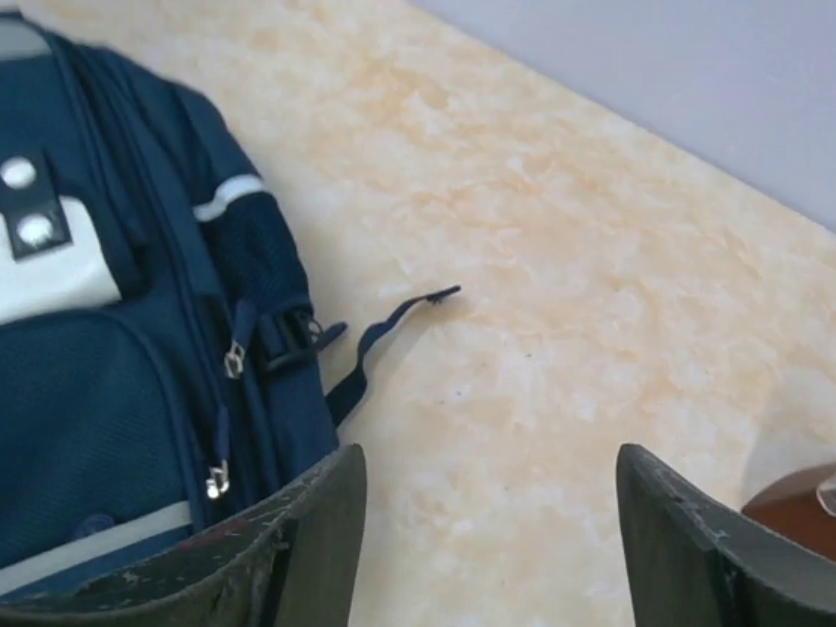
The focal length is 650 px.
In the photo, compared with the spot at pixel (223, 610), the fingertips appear higher.
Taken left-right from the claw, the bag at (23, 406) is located 194 millimetres to the left.
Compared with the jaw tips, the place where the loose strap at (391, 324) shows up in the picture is higher.
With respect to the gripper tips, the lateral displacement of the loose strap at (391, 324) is 71 millimetres to the left.
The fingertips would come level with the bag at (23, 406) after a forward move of 76 millimetres.
